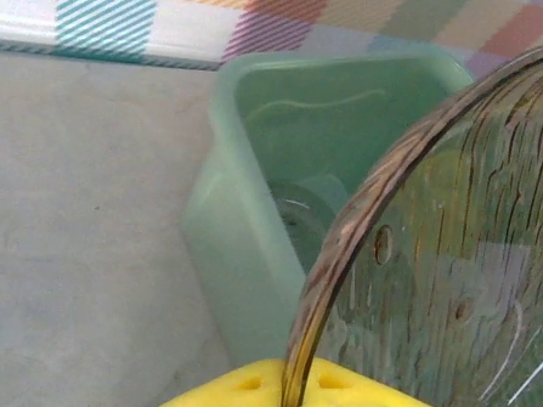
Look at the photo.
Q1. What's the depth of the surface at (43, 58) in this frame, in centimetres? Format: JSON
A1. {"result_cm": 46.7}

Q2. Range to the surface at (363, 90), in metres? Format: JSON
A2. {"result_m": 0.401}

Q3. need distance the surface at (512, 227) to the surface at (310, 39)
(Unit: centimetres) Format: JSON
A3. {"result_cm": 45.8}

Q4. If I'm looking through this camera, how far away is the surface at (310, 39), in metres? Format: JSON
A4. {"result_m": 0.557}

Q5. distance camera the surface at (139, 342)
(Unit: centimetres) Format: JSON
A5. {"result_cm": 39.2}

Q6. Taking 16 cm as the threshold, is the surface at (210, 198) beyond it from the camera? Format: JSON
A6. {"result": true}

